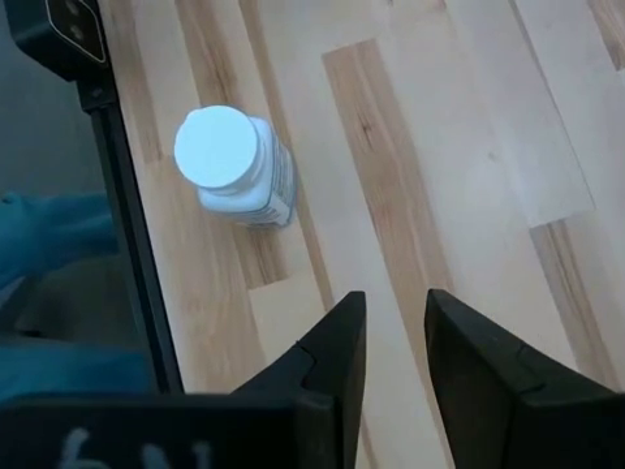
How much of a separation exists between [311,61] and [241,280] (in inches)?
5.98

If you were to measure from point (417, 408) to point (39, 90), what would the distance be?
1.273 m

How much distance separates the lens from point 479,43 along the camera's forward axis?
10.49 inches

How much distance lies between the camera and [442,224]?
0.837ft

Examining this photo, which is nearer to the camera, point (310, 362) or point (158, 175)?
point (310, 362)

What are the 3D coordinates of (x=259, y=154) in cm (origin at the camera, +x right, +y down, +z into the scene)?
(-2.4, -3.7, 20.1)

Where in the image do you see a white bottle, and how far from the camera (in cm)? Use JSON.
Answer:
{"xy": [232, 163], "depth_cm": 19.5}

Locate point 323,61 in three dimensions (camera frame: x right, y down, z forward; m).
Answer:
(0.008, -0.115, 0.284)

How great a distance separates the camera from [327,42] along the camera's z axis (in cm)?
28.5

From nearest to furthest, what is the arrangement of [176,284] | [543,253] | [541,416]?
[541,416], [543,253], [176,284]

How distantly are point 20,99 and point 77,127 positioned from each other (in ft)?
0.599

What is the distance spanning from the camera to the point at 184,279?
280 mm

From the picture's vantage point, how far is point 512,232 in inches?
9.72

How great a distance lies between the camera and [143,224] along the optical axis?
0.289 meters

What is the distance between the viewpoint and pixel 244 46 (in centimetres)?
29.5

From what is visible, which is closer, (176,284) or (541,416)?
(541,416)

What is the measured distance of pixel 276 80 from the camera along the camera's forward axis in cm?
28.8

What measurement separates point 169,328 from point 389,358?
0.140m
